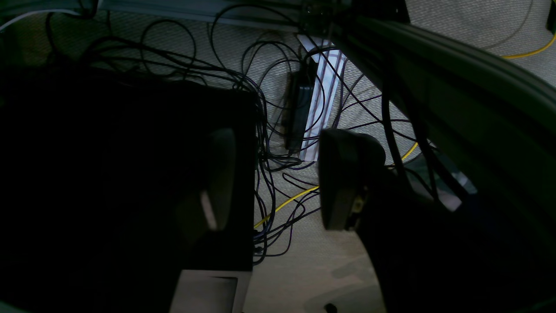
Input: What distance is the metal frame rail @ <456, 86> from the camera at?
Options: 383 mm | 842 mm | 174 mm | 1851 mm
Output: 174 mm
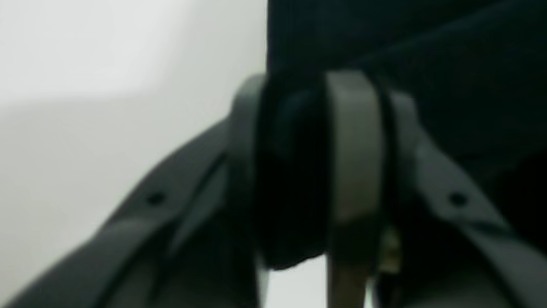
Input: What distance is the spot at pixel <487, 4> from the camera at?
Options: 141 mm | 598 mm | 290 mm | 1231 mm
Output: 141 mm
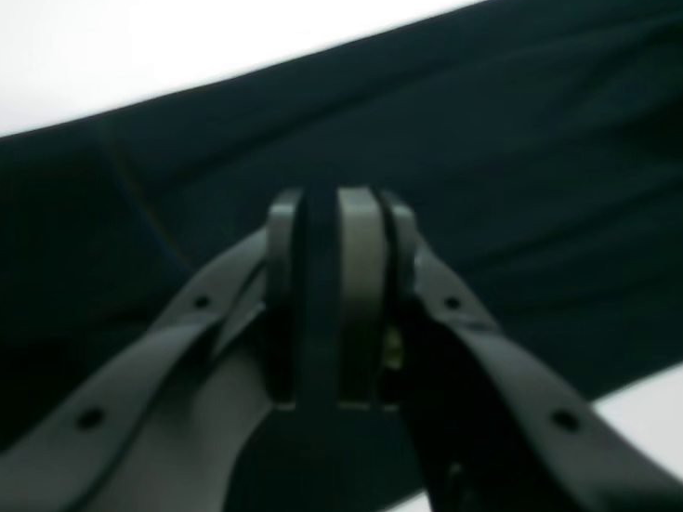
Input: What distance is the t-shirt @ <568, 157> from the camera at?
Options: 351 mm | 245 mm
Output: 245 mm
